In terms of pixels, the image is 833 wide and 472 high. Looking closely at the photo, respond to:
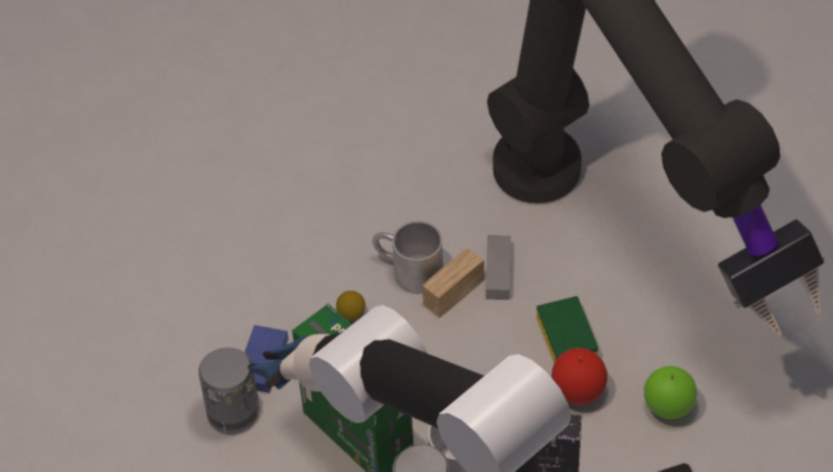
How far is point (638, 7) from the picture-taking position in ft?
8.710

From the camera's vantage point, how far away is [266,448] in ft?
9.470

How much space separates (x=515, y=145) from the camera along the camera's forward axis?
3057 mm

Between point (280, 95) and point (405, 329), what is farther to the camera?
point (280, 95)

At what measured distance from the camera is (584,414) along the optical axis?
9.525ft

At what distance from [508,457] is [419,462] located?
647 millimetres

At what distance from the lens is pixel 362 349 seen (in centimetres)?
235.1

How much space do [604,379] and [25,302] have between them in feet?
2.795

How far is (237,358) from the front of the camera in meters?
2.847

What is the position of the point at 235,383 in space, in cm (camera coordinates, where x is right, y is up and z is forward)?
(-24.4, -19.9, 282.1)

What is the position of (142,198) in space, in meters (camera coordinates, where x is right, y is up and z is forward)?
(-0.413, 0.057, 3.166)

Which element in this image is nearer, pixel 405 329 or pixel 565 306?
pixel 405 329

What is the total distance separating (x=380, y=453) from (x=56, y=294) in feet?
1.924

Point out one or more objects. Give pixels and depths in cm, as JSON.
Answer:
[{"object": "sponge", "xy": [565, 326], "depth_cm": 296.1}, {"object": "mug", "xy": [413, 254], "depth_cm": 307.5}]

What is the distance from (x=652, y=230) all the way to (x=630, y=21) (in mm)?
523

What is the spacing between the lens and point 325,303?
303.5 centimetres

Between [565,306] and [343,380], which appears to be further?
[565,306]

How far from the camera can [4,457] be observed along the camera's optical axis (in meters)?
2.892
